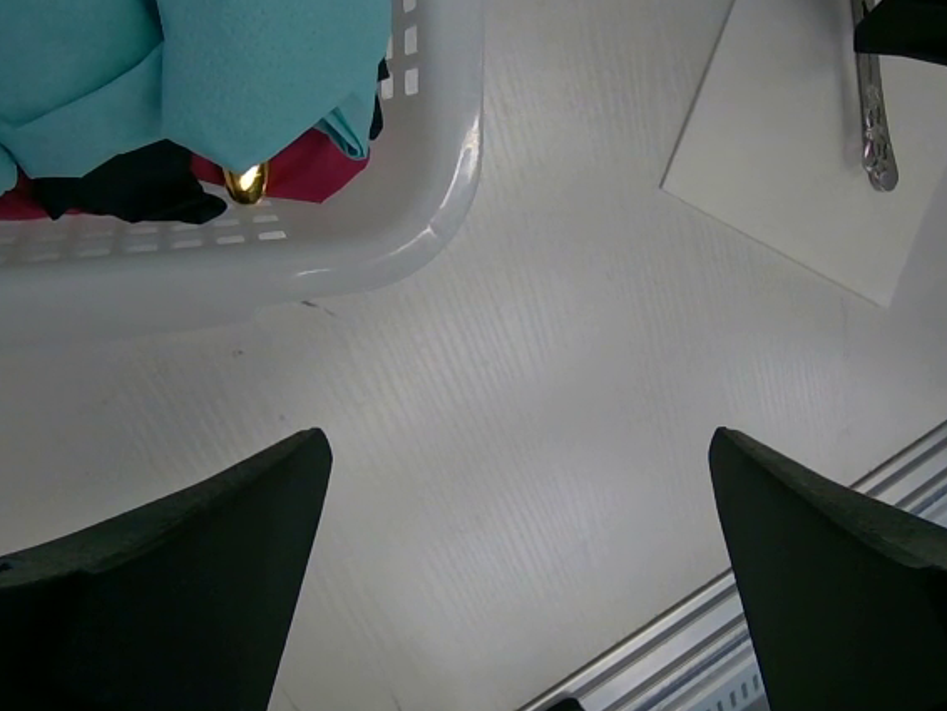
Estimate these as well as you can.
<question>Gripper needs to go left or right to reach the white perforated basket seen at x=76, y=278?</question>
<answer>Left.</answer>
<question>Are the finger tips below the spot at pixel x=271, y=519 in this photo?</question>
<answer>No.</answer>
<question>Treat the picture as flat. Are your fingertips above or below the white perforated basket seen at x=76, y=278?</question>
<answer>Below.</answer>
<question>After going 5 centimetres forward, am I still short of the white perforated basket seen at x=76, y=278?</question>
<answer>No.</answer>
